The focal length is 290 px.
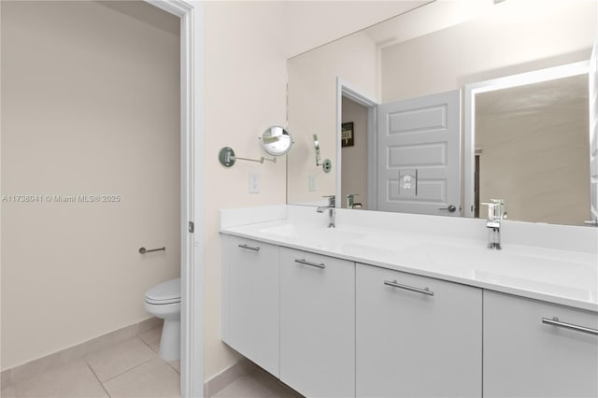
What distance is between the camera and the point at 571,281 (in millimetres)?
878

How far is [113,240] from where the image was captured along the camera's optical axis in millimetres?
2068

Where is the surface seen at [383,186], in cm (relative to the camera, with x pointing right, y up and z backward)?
(46, 7, -159)

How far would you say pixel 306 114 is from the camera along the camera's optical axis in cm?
194

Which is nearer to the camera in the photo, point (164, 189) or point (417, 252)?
point (417, 252)

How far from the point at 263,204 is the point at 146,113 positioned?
1215 mm

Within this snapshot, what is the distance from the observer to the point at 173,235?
7.90 feet

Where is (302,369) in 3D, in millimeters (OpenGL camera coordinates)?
(14, -724, -1243)

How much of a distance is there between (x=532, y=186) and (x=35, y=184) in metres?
2.55

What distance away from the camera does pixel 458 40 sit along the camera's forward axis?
135 cm

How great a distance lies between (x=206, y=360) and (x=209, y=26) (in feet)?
5.76

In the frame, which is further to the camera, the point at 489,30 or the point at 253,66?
the point at 253,66

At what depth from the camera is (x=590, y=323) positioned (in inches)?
25.7

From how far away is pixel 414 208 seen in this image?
1.48 m

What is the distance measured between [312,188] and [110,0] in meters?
1.86

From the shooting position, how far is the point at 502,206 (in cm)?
121

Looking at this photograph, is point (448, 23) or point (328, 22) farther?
point (328, 22)

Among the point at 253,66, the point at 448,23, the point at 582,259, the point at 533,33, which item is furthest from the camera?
the point at 253,66

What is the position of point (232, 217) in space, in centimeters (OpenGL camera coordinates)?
(-37, -10, -163)

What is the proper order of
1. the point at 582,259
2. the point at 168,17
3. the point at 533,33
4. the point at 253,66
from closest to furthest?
the point at 582,259
the point at 533,33
the point at 253,66
the point at 168,17

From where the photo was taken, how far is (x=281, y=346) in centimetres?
132

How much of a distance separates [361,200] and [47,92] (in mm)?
1984

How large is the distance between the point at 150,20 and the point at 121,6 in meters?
0.21
